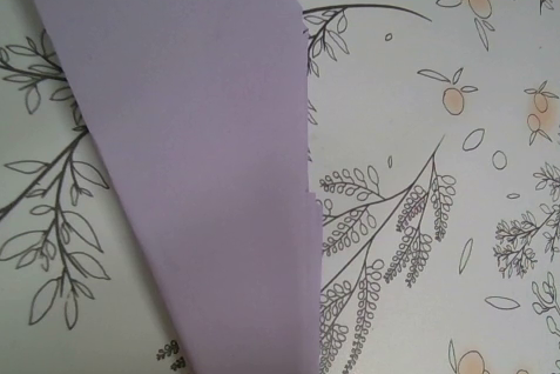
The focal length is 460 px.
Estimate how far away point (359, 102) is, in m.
0.11
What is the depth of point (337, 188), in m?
0.11
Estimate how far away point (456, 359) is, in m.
0.12
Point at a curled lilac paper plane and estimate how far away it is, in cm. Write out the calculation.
Position in the image: (183, 64)
Edges: (122, 203), (305, 125)
Apparent span = √((305 − 122)² + (203 − 125)²) = 199 px
Physical span ≈ 3.9 cm
Depth = focal length × physical span / apparent span = 460 × 3.9 / 199 = 9.0 cm
